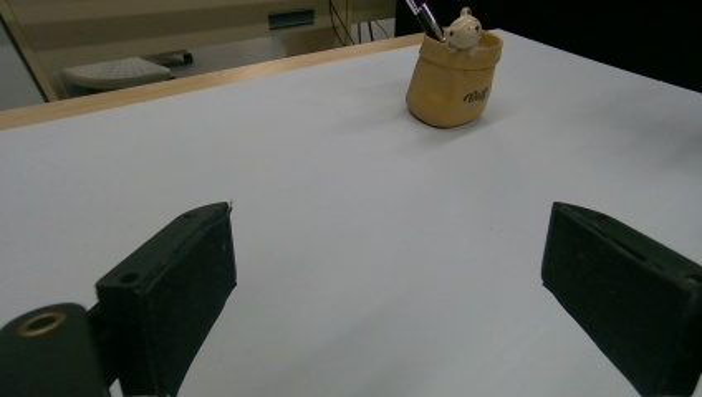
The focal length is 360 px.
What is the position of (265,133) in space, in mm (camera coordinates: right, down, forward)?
(-80, -61, 337)

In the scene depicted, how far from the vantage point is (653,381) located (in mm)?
65

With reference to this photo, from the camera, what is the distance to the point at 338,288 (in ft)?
0.685

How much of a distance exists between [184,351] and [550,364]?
7.08 inches

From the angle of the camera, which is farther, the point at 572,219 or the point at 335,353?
the point at 335,353

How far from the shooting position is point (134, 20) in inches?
47.48

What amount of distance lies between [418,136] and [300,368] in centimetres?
24.0

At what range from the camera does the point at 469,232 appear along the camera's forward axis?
0.250m

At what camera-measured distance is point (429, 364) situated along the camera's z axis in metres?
0.177

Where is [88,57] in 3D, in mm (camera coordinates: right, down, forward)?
(-870, -467, 1179)

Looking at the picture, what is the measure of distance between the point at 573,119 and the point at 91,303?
0.453m

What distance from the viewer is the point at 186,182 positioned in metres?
0.276

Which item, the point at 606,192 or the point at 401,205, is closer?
the point at 401,205

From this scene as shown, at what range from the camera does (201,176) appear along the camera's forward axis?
0.928 ft

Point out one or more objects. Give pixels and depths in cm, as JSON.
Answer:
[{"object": "small tan pot", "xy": [452, 80], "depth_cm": 32.9}]

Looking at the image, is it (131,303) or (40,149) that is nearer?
(131,303)

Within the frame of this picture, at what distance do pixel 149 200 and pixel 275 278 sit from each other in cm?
12.0

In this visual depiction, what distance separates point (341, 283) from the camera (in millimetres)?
212
